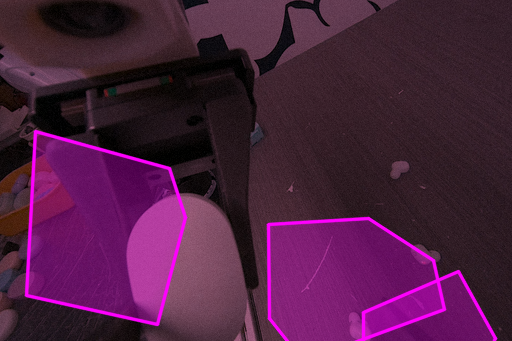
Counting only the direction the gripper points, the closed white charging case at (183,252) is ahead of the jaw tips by 0.2 in.
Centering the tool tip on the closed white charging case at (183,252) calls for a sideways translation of 1.0 in left.
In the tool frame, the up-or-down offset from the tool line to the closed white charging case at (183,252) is 0.9 in up.
